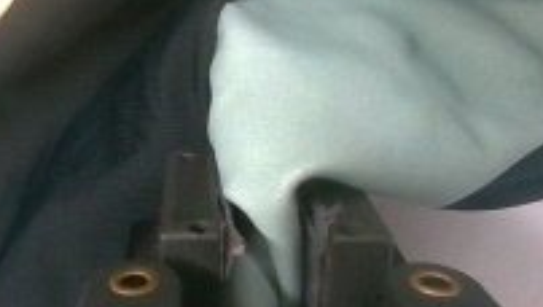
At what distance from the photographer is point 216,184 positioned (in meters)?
0.096

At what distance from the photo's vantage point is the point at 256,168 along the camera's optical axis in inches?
3.69

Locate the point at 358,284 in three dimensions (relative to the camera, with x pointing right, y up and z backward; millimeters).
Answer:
(12, -18, -81)

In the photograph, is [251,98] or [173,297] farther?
[251,98]

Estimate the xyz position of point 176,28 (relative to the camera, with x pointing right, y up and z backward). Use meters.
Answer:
(-0.021, 0.027, -0.126)

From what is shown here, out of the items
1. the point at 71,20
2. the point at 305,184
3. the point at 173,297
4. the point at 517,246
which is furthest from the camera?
the point at 517,246

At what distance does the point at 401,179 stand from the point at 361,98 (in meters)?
0.015

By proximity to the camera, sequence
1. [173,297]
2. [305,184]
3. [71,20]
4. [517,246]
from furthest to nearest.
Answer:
[517,246]
[71,20]
[305,184]
[173,297]

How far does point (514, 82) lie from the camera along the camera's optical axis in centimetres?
10.3

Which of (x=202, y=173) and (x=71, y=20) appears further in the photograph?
(x=71, y=20)

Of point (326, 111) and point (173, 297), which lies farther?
point (326, 111)

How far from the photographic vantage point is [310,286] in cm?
8.6

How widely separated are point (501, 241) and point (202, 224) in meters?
0.176

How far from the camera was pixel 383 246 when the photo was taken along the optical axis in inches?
3.17

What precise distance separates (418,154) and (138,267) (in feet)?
0.163

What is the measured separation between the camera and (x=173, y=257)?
0.261 ft

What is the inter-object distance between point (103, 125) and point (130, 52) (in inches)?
0.78

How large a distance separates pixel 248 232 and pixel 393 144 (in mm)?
27

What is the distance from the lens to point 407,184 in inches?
3.98

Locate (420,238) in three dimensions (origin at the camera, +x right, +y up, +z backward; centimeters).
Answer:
(5.7, -3.3, -23.6)

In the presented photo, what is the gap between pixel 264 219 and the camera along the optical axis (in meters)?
0.092

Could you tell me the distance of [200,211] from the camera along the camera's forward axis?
8.5 centimetres
